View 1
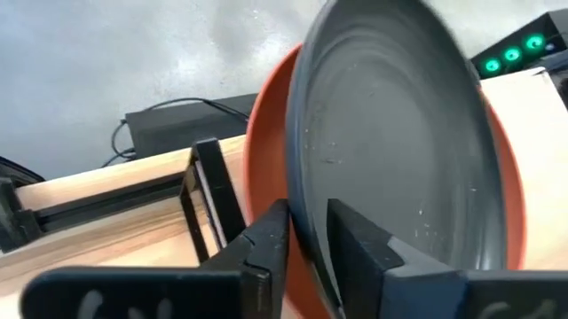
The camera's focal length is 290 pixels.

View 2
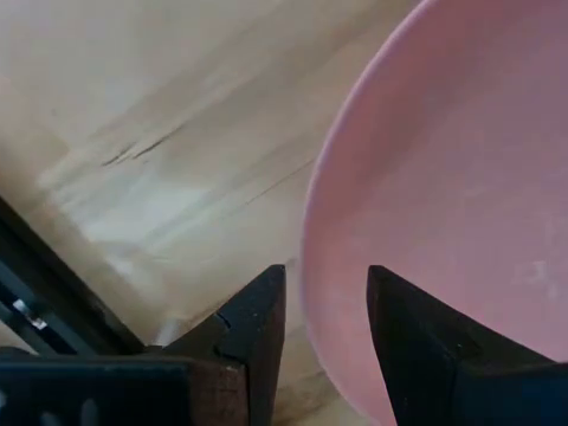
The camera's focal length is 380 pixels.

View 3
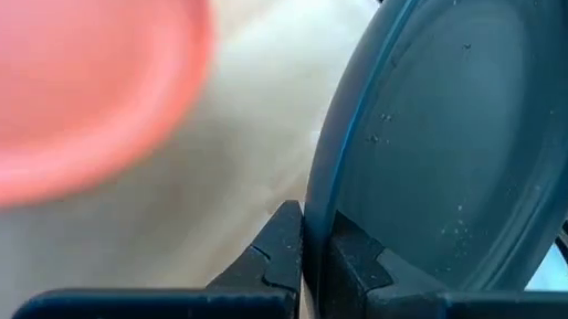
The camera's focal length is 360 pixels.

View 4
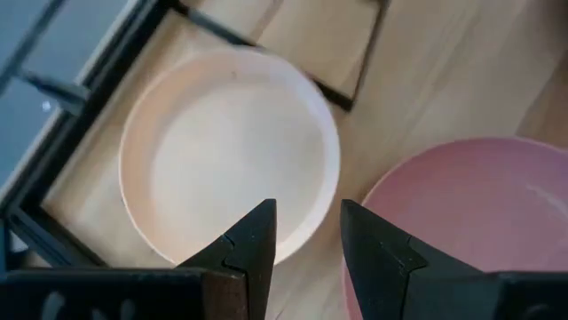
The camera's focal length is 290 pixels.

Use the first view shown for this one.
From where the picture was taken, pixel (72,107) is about 101.5 centimeters away.
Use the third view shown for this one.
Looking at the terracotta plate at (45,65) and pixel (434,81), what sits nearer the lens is pixel (434,81).
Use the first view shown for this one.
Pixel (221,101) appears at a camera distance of 72.1 centimeters.
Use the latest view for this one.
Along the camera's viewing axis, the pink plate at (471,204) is 22.0 centimeters out.
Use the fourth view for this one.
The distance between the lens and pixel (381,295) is 7.2 centimeters.
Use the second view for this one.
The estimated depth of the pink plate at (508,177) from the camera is 13.3 centimeters.
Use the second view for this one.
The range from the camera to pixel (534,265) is 14.7 centimeters.
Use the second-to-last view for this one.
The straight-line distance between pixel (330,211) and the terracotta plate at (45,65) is 15.9 centimeters.
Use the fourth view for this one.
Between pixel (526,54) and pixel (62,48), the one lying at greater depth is pixel (62,48).
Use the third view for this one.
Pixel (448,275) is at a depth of 16.0 centimeters.
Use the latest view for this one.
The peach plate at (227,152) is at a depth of 25.4 centimeters.
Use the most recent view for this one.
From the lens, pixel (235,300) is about 4.6 centimeters away.
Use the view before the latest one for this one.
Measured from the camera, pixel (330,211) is 8.1 centimeters away.
